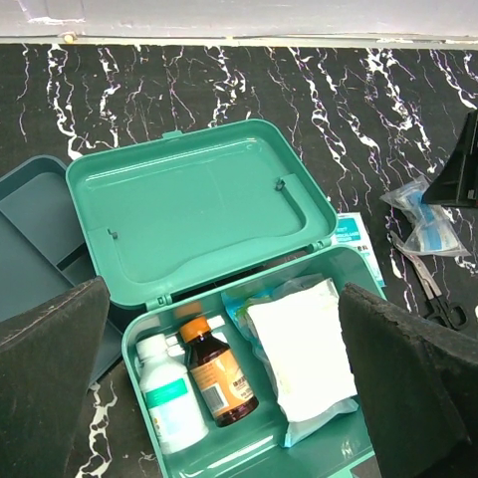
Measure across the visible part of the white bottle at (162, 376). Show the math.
Actual span: about 9.7 cm
Edges: (149, 338), (187, 446)
Span in pixels = sqrt((187 - 149)^2 + (446 - 338)^2) = 114 px
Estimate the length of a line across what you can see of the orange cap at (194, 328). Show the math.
Actual span: about 2.7 cm
Edges: (181, 335), (207, 322)
Span in pixels = sqrt((207 - 181)^2 + (335 - 322)^2) = 29 px
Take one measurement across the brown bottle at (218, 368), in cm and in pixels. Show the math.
Actual span: about 4.1 cm
Edges: (195, 380), (235, 360)
Span in pixels = sqrt((235 - 195)^2 + (380 - 360)^2) = 45 px
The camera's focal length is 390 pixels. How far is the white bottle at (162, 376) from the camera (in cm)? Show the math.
Distance = focal length * actual span / span in pixels = 390 * 9.7 / 114 = 33.2 cm
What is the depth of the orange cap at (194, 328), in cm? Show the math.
Distance = focal length * actual span / span in pixels = 390 * 2.7 / 29 = 36.3 cm
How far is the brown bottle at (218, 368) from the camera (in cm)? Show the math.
Distance = focal length * actual span / span in pixels = 390 * 4.1 / 45 = 35.5 cm
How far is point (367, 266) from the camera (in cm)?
33.4
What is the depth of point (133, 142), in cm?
47.1
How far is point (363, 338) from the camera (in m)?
0.121
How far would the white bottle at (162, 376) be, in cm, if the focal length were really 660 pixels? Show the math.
Distance = focal length * actual span / span in pixels = 660 * 9.7 / 114 = 56.2 cm
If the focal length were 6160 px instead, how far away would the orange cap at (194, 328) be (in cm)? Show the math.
Distance = focal length * actual span / span in pixels = 6160 * 2.7 / 29 = 573.5 cm
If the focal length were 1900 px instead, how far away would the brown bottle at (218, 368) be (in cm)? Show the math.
Distance = focal length * actual span / span in pixels = 1900 * 4.1 / 45 = 173.1 cm
